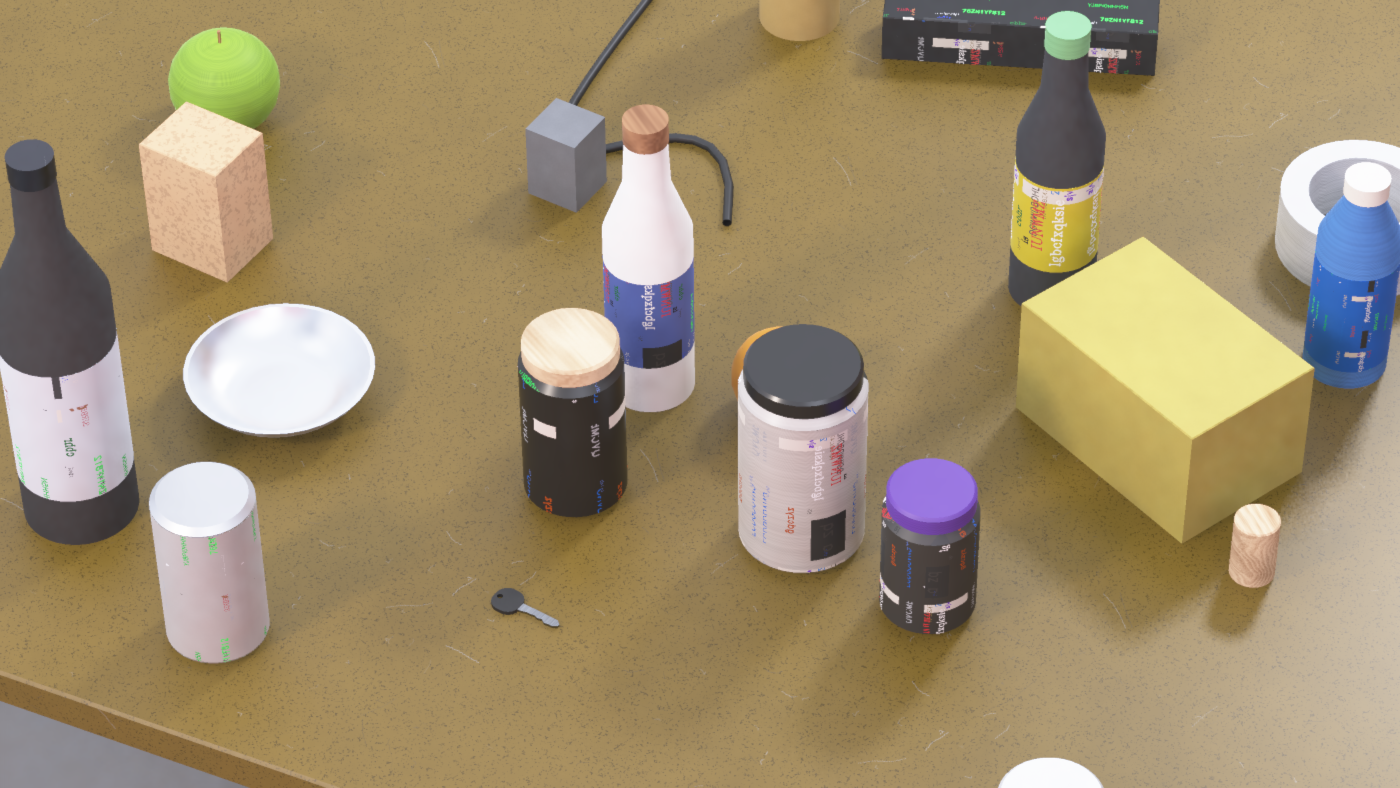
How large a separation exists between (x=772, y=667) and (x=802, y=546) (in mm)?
86

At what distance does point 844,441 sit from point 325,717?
36.9cm

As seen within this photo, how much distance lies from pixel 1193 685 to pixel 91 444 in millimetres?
718

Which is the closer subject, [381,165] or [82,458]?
[82,458]

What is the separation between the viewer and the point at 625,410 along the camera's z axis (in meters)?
2.793

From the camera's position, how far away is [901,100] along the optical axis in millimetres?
3131

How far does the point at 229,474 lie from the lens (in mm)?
2679

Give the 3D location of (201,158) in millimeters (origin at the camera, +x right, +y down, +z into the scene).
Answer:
(-341, -161, 2937)

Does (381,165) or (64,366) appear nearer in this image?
(64,366)

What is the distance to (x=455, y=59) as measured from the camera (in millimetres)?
3169

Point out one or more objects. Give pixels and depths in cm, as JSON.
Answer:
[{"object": "bottle", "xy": [1354, 283], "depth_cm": 284.0}, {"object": "can", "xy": [209, 562], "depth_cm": 266.1}]

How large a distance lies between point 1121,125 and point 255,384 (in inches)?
26.16

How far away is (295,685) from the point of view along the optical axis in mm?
2715

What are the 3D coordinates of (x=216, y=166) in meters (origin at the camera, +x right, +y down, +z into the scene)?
(-0.330, -0.155, 2.931)

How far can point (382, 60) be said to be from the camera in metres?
3.169

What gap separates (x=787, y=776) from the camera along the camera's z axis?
265.6cm

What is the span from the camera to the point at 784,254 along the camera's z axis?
3.009 meters

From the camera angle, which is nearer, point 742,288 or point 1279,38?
point 742,288
